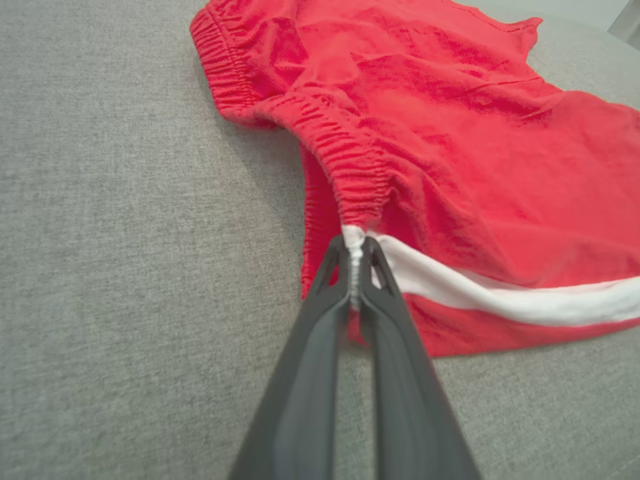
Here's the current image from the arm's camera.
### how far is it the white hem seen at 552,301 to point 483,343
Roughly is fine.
roughly 38 mm

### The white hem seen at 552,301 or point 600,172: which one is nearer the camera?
the white hem seen at 552,301

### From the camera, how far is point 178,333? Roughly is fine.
roughly 109 mm

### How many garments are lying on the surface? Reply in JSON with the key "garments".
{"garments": 1}

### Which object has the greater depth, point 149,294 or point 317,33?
point 317,33

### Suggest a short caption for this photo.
Gripper pinching red and white shorts

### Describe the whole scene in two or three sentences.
A dark two-fingered gripper reaches in from the bottom and pinches the edge of a red garment that looks like a pair of shorts. The garment has a gathered, elastic-looking edge and a white stripe, and it lies crumpled on a grey fabric-like surface.

